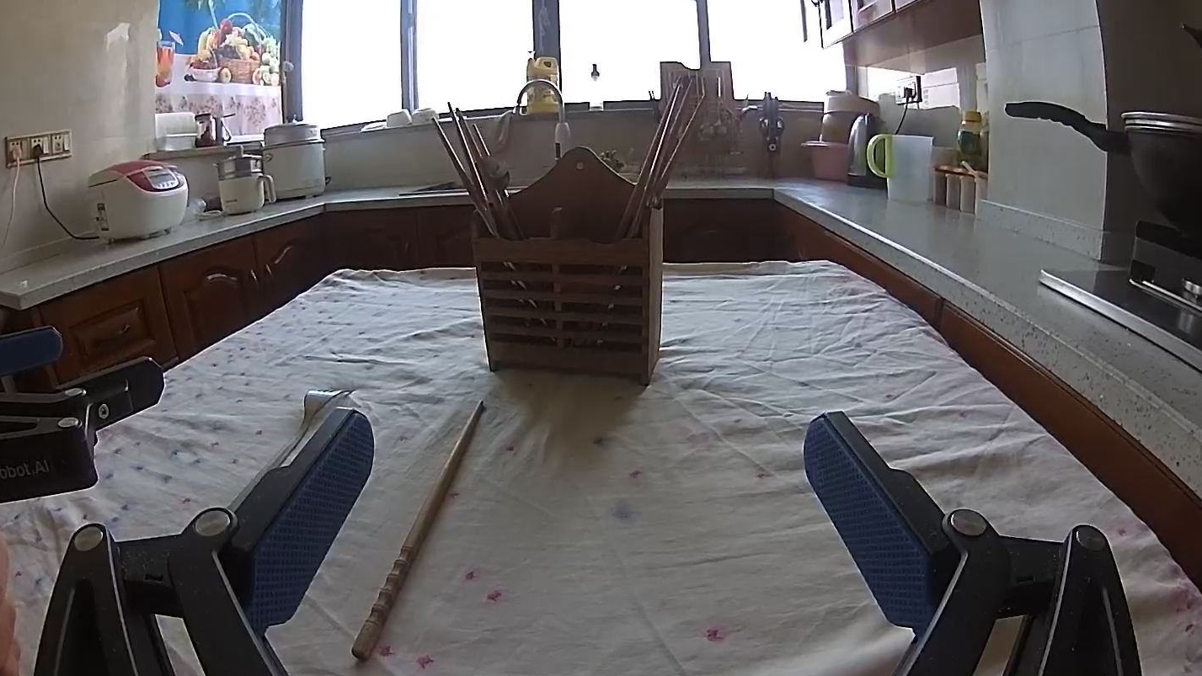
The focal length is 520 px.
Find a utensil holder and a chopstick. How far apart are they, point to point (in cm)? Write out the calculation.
Utensil holder: at (563, 306), depth ≈ 41.4 cm
Chopstick: at (371, 632), depth ≈ 16.6 cm
Difference in the image plane ≈ 14.4 cm
Depth difference = 41.4 - 16.6 = 24.8 cm
Distance = √(difference in the image plane² + depth difference²) = √(14.4² + 24.8²) = 28.7 cm
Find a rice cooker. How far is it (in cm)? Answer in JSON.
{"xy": [151, 210], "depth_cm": 102.4}
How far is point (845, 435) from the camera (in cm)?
9.0
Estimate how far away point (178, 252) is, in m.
0.970
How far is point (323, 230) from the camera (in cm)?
159.2
